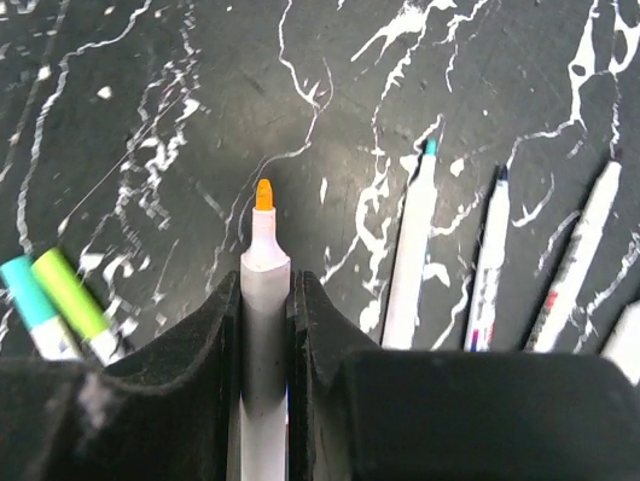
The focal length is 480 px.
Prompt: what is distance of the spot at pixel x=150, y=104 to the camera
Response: 19.7 cm

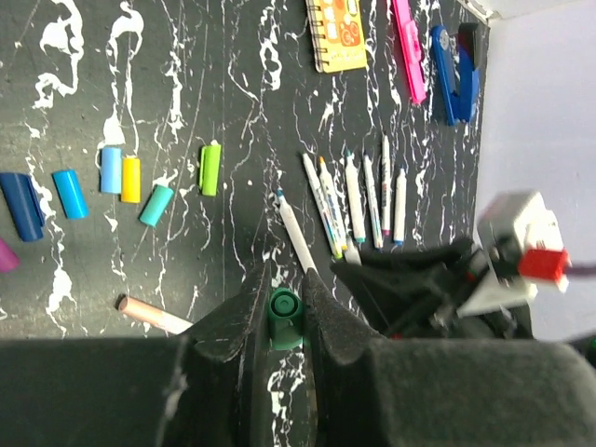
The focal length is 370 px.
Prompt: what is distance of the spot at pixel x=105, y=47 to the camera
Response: 23.7 cm

